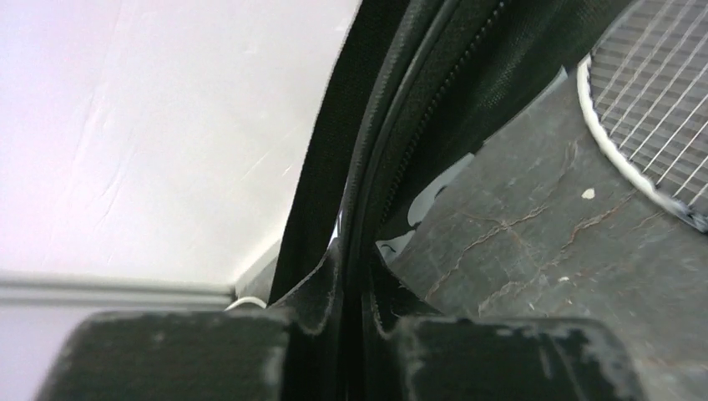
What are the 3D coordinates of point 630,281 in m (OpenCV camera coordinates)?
(0.152, 0.044, 0.200)

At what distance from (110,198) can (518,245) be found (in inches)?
15.77

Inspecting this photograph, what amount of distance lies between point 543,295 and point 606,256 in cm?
4.4

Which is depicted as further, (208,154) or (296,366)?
(208,154)

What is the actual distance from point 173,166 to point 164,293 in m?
0.265

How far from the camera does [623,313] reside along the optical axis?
199 millimetres

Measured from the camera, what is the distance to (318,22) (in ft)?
0.937

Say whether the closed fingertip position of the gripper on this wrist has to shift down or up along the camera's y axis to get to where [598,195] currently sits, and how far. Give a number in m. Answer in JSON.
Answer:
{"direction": "up", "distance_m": 0.023}

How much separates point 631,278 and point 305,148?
30.2 centimetres

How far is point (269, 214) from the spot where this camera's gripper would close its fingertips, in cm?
34.4

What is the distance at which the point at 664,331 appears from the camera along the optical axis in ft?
0.608

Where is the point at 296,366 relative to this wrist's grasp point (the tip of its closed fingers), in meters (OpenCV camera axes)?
(-0.004, -0.003, -0.115)

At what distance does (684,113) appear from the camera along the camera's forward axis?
19.8 cm

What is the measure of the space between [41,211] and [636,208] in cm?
52.0

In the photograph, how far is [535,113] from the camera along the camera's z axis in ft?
0.863

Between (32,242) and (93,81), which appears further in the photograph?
(32,242)

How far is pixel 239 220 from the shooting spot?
1.537 feet

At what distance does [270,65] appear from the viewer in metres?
0.305

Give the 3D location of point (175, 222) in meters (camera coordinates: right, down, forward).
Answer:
(-0.226, 0.026, 0.442)

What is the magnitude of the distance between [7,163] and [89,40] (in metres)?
0.159

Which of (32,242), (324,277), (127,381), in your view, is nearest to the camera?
(127,381)

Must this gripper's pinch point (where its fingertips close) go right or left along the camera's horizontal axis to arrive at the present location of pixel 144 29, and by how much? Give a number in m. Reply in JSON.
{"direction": "left", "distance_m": 0.154}

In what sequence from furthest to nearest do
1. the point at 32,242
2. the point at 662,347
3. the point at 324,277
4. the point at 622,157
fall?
the point at 32,242
the point at 622,157
the point at 662,347
the point at 324,277

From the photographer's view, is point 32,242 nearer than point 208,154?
No

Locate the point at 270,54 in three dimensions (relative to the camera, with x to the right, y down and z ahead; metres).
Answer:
(-0.074, -0.121, 0.298)

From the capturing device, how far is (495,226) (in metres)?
0.267

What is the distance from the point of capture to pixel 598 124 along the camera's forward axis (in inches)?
9.00
